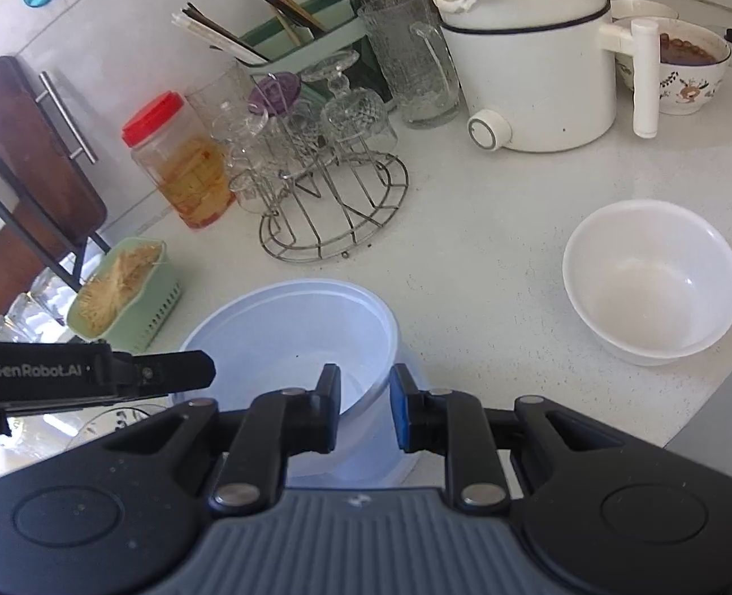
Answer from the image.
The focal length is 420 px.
<question>How far off is the small white ceramic bowl near (652,279) from whoever took this picture (centimeters)?</question>
<answer>24.2</answer>
<question>Guess how far the white bench near (497,218) is from the lens. Use centimeters.</question>
<answer>33.4</answer>
<question>How do pixel (574,26) and pixel (227,509) compare, which is closer to the camera?</question>
<answer>pixel (227,509)</answer>
<question>From where this photo was taken, how far away is pixel (633,264) (centimeters)?</question>
<answer>25.1</answer>
